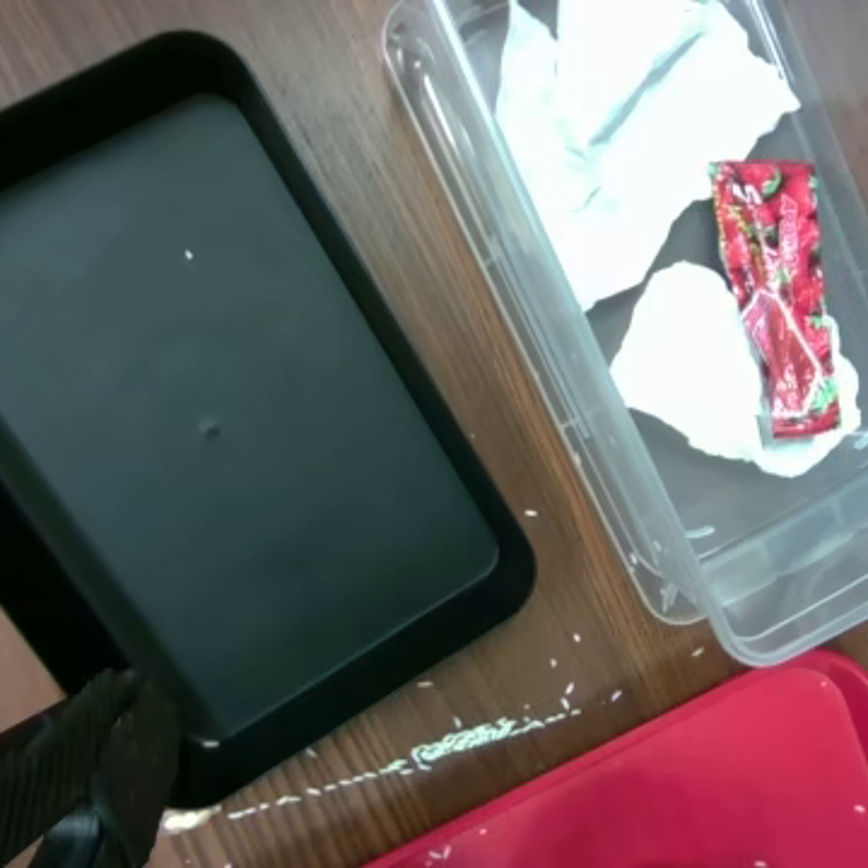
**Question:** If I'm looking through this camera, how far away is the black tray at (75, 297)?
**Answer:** 12.9 inches

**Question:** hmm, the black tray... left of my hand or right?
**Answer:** left

